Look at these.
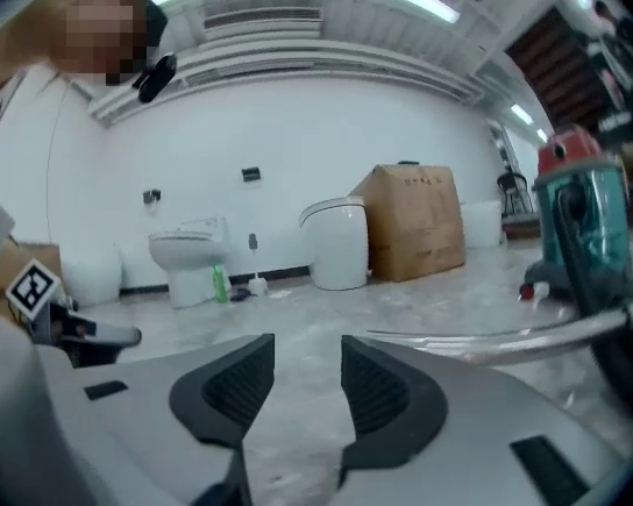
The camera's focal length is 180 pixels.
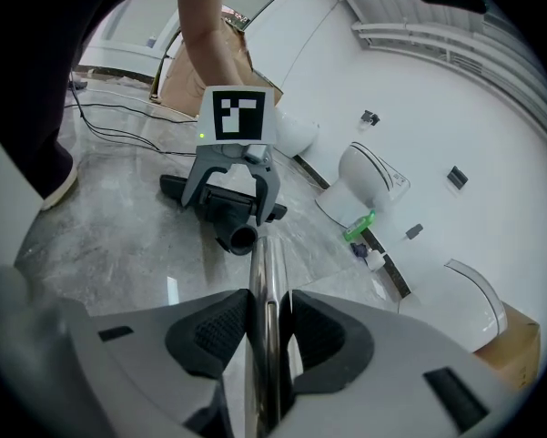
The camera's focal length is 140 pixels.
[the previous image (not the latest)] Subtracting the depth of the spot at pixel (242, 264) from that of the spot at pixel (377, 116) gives 0.25 meters.
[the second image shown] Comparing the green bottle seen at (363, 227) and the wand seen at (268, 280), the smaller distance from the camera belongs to the wand.
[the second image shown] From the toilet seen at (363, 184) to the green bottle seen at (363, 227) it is 0.24 meters.
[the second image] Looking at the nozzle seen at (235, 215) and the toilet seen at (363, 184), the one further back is the toilet.
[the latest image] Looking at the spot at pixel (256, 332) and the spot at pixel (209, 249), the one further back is the spot at pixel (209, 249).
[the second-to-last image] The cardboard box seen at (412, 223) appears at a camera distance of 0.90 meters.
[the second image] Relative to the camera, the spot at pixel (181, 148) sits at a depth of 0.38 meters.
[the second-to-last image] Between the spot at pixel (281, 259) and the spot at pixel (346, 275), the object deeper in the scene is the spot at pixel (281, 259).
